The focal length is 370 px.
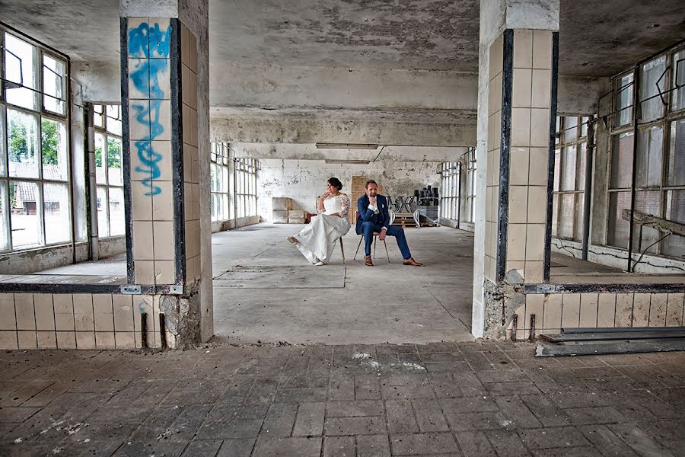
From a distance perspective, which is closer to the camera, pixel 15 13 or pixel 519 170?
pixel 519 170

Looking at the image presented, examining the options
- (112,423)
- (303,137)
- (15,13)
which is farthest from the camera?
(303,137)

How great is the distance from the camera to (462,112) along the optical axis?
6.42 m

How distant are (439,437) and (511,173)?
5.41 ft

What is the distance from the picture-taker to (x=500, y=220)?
2.42 m

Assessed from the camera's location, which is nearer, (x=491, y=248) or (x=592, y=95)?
(x=491, y=248)

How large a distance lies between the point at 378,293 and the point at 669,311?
7.73 ft

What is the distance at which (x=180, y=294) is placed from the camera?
235 cm

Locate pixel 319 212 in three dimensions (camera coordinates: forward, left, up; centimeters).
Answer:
(614, 39, 27)

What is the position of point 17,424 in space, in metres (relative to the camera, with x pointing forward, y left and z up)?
(1.64, 1.44, -0.87)

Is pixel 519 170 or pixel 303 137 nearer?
pixel 519 170

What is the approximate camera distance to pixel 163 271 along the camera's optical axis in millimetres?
2336

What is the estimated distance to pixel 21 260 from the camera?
4.96 m

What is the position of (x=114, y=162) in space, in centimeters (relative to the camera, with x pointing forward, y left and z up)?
(700, 431, 125)

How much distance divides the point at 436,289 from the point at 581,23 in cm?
342

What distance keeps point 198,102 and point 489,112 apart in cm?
198

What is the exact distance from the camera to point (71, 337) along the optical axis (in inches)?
95.1

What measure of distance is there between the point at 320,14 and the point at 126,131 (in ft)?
8.55

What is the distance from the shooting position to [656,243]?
16.8 feet

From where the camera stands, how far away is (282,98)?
19.2 ft

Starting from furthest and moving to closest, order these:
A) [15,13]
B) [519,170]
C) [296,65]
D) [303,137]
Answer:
[303,137] → [296,65] → [15,13] → [519,170]

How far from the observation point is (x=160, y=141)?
226 centimetres

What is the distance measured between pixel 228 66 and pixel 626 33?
211 inches
